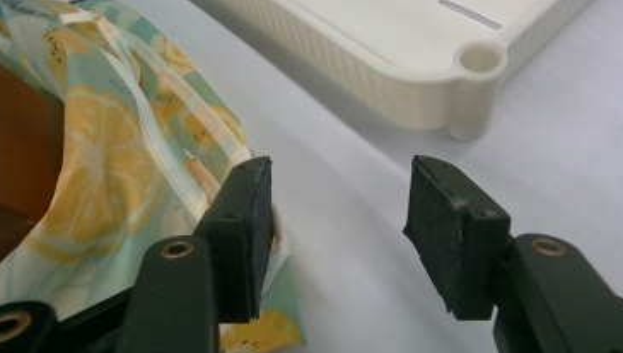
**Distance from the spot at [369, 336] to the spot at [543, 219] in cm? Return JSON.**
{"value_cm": 7.5}

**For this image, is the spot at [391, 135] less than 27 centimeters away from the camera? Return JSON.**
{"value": true}

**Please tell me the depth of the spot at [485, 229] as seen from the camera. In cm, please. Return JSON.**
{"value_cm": 6.6}

